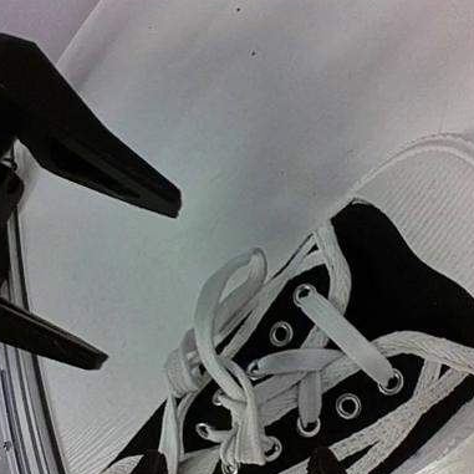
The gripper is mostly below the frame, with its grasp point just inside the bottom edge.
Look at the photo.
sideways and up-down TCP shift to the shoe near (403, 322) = Right: 5.0cm, then up: 1.0cm
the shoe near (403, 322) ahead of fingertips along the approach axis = 4.3cm
